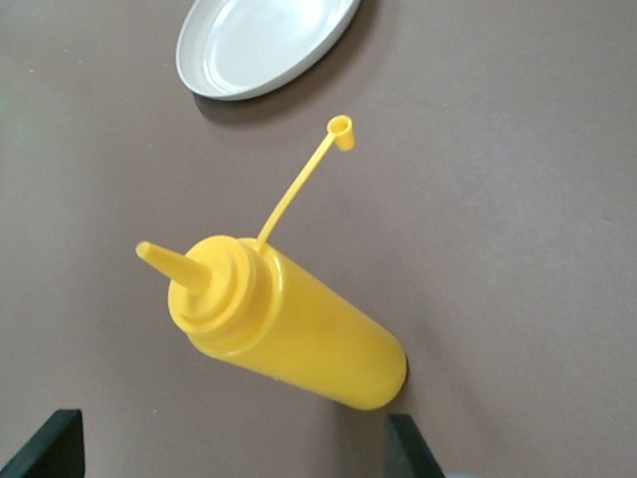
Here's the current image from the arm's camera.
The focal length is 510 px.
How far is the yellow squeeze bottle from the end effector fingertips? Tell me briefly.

I'd put it at 3.9 cm.

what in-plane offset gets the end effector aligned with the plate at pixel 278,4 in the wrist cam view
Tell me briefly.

2.0 cm right and 23.9 cm up to line up with the plate at pixel 278,4.

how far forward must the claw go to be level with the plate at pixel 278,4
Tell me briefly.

34.0 cm from the fingertips.

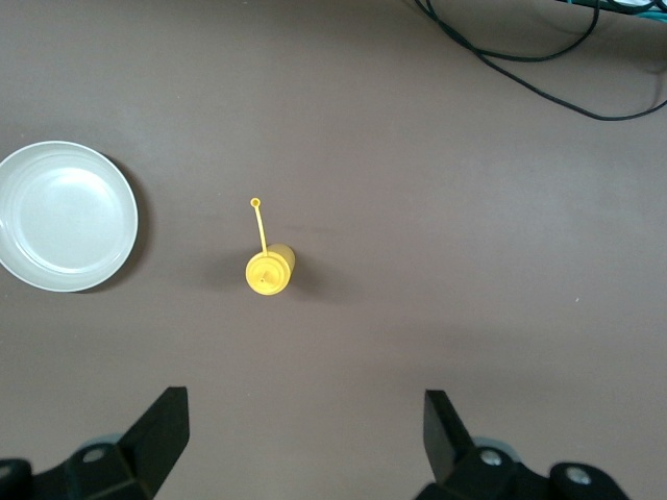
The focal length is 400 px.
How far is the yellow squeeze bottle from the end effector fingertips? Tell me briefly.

I'd put it at 27.0 cm.

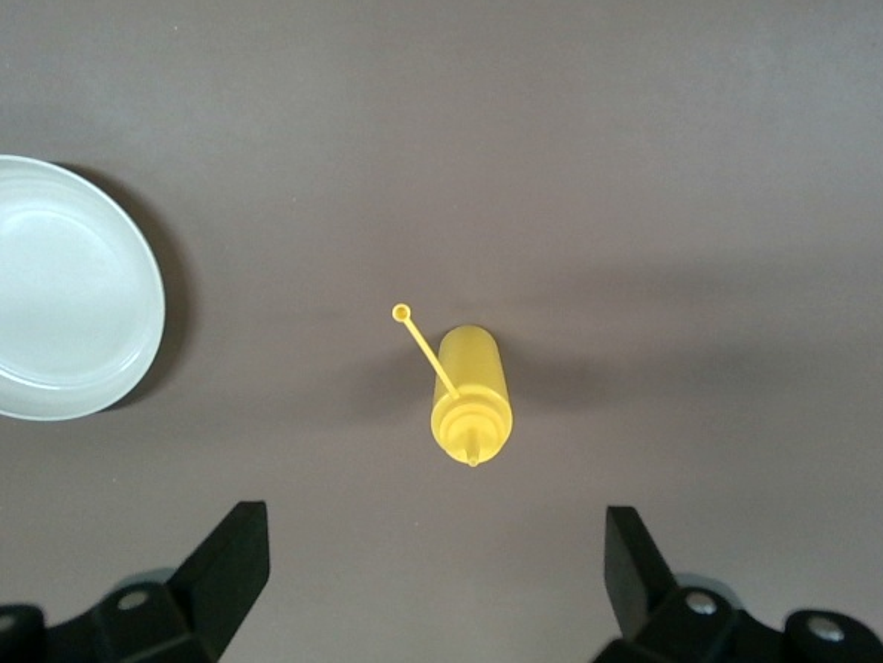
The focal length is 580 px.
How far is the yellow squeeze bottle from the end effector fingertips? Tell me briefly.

I'd put it at 15.6 cm.

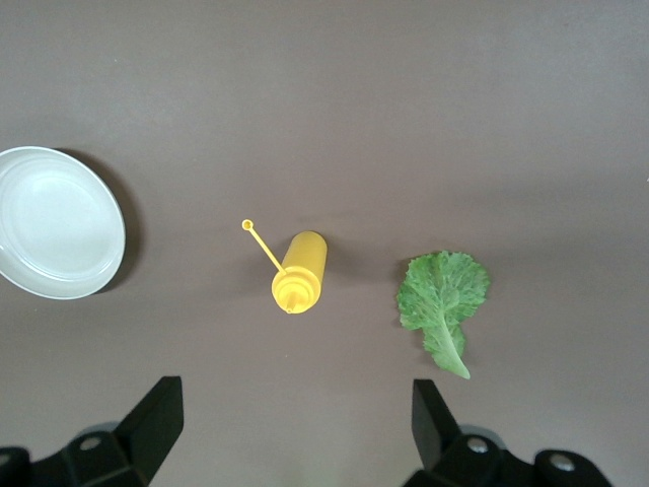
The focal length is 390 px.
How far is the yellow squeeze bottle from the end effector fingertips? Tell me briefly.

I'd put it at 20.0 cm.

